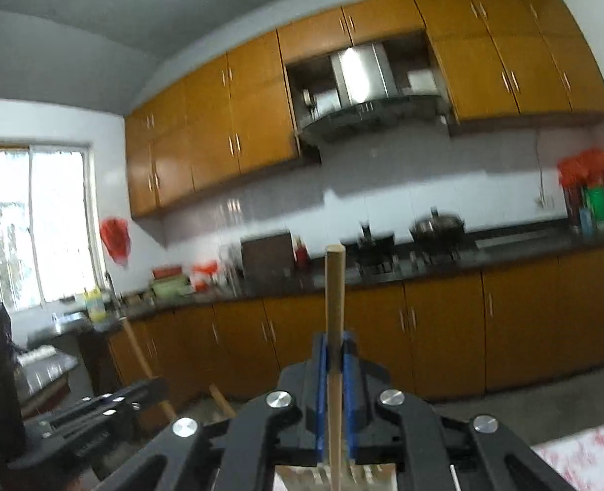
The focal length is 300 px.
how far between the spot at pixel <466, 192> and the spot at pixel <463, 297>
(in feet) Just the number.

2.5

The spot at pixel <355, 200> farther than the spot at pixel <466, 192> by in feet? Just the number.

0.9

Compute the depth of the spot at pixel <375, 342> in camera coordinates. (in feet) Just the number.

4.6

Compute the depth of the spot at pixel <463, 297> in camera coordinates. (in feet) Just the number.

4.0

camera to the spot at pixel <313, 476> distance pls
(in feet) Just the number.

0.9

